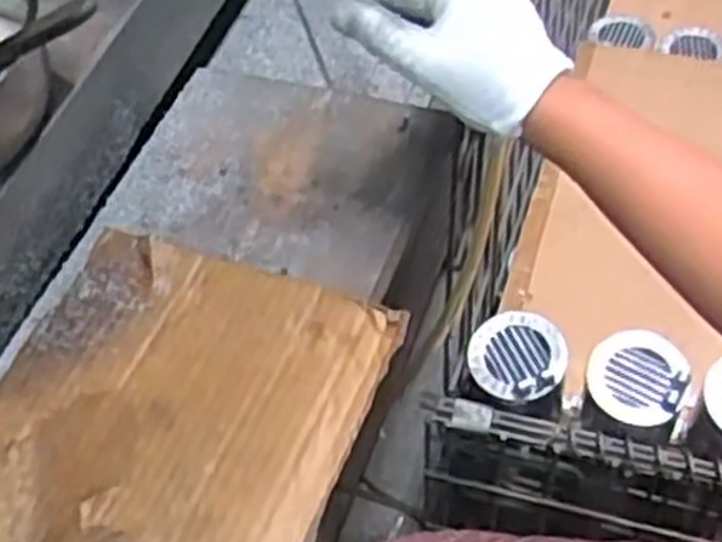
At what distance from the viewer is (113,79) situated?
67.8 cm

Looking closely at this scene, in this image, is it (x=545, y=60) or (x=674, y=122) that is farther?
(x=674, y=122)

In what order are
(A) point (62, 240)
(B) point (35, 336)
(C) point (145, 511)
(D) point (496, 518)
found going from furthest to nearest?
(D) point (496, 518) → (A) point (62, 240) → (B) point (35, 336) → (C) point (145, 511)

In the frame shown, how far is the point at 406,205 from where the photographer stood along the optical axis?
59.7 centimetres

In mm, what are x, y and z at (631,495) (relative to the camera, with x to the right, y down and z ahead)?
(248, 206, 879)

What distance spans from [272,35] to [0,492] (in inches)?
18.13

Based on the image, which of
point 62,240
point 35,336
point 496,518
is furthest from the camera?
point 496,518

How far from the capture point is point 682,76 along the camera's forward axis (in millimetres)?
1143

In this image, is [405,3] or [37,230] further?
[37,230]

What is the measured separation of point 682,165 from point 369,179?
0.210m

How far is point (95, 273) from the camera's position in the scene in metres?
0.607

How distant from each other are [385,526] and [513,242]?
18.86 inches

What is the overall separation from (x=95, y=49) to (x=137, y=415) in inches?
10.47

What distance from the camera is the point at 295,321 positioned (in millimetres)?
561

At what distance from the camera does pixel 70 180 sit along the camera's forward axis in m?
0.651

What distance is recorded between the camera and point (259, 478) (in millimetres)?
501

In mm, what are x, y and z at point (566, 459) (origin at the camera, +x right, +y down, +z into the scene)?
(187, 172, 874)

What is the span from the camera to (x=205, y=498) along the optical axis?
50.5cm

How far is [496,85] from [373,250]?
13.7 centimetres

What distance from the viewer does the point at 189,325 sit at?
1.878ft

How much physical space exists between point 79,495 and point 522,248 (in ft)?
2.010

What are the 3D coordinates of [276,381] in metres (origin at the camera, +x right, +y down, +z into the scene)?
(-0.047, 0.062, 0.545)
